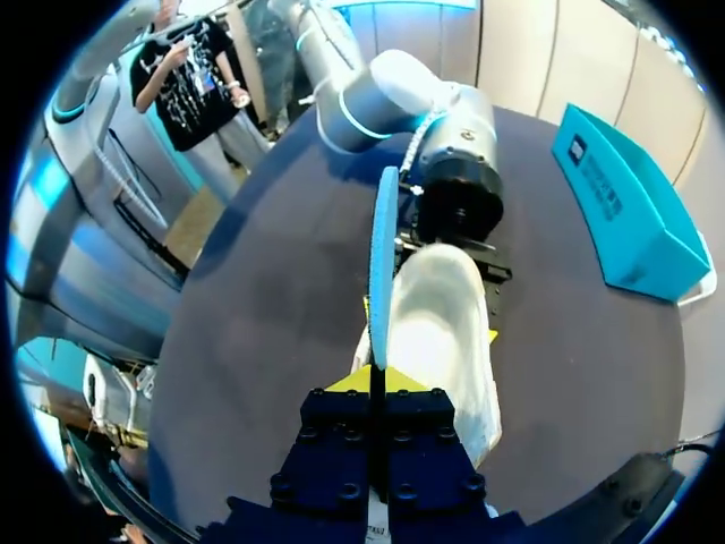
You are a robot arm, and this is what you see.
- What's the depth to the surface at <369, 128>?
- 10.3 inches
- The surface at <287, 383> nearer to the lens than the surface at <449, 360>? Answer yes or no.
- no
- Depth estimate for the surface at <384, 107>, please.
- 8.8 inches
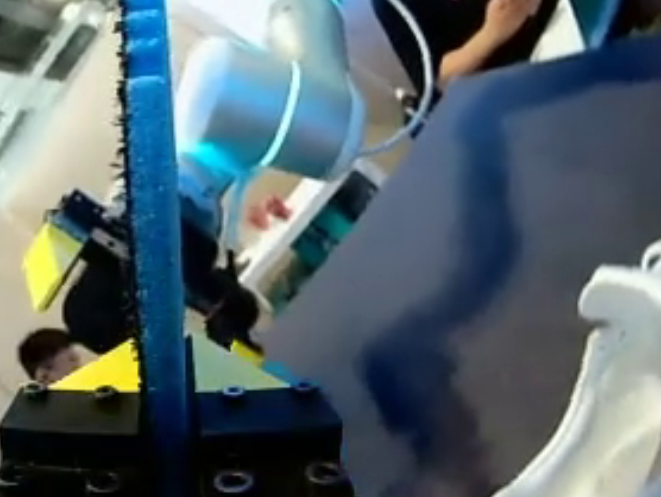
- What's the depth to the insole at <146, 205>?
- 2.8 inches
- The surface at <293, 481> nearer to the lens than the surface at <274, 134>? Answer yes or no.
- yes
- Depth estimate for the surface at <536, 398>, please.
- 15.6 inches
